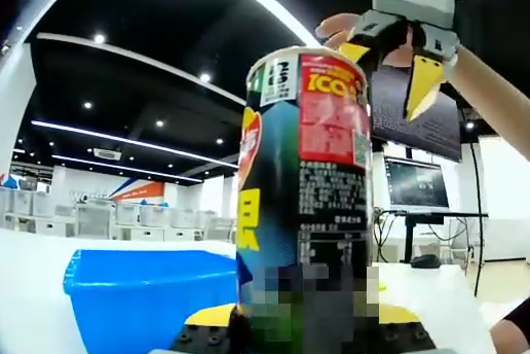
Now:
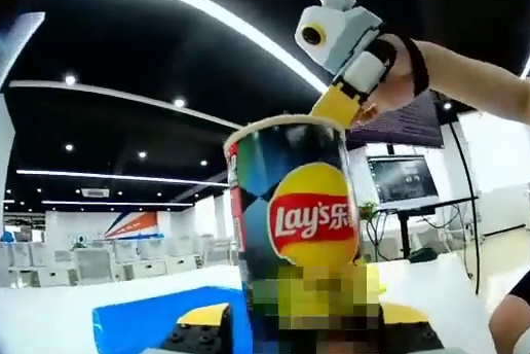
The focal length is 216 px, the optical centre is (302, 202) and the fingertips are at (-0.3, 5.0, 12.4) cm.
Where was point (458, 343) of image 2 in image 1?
[452, 345]
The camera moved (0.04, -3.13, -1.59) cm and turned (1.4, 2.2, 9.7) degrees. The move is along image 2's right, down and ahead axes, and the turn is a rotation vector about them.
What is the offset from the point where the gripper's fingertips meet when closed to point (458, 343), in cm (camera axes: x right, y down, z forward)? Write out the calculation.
Same point in image 1: (452, 345)
Lens distortion: too large to triangulate
Depth by eye ~ 15.0 cm
Right of the camera ~ 17.0 cm
Down from the camera ~ 15.3 cm
Offset = (right, down, depth) - fingertips = (17.0, 15.3, 15.0) - (-0.3, 5.0, 12.4) = (17.3, 10.3, 2.6) cm
Between the fingers? no
